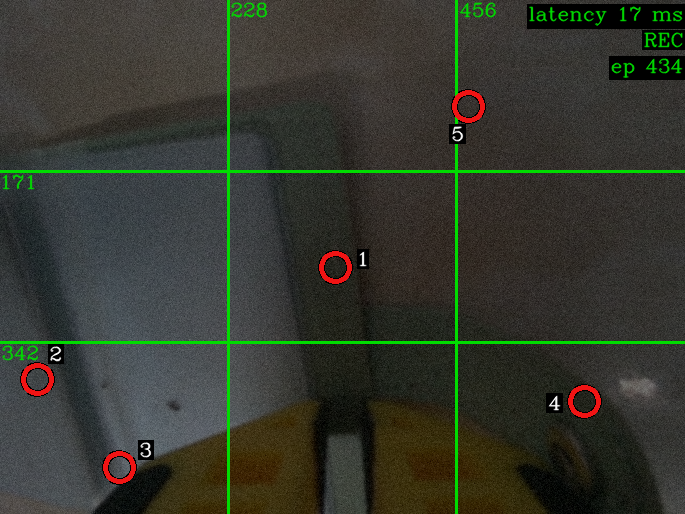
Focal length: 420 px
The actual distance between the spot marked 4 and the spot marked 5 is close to 2.2 in.
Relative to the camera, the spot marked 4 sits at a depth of 3.0 in.
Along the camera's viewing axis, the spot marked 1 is 3.3 in out.
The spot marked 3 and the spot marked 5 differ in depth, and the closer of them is the spot marked 5.
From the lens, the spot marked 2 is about 4.5 in away.
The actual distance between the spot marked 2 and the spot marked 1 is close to 3.6 in.
